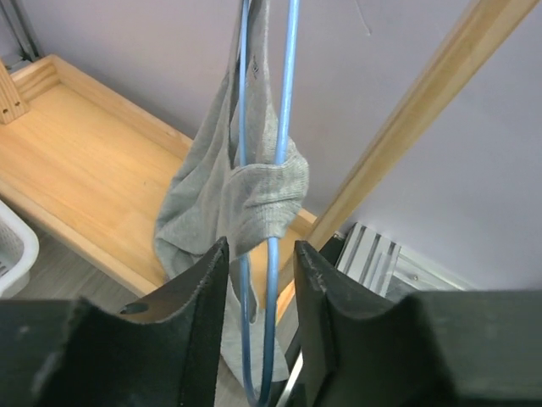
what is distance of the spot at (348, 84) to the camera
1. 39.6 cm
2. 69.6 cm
1.
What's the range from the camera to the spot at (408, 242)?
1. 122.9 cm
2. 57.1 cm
2.
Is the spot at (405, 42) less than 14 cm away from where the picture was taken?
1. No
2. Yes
1.
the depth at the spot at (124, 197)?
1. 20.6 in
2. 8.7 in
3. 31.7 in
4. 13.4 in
1.
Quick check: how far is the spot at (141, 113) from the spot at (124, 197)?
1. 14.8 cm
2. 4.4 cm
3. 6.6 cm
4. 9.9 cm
1.
